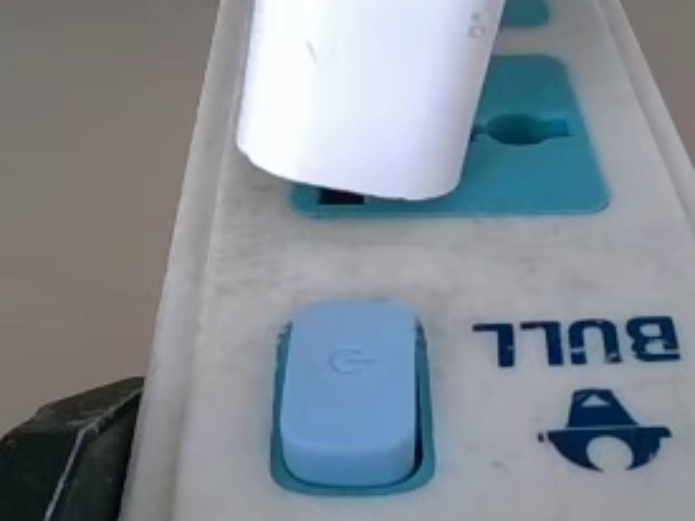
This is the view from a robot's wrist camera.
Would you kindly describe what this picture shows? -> A close-up, upside-down view of a white BULL power strip with a light-blue power switch, teal socket panels and a white cylindrical object over one of the sockets.
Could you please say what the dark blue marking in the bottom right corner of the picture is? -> A logo of a bull's head
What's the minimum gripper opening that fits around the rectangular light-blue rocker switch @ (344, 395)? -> around 11mm
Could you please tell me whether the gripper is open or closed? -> I can't tell whether the gripper is open or closed from this view.
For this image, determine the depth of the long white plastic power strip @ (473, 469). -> around 76mm
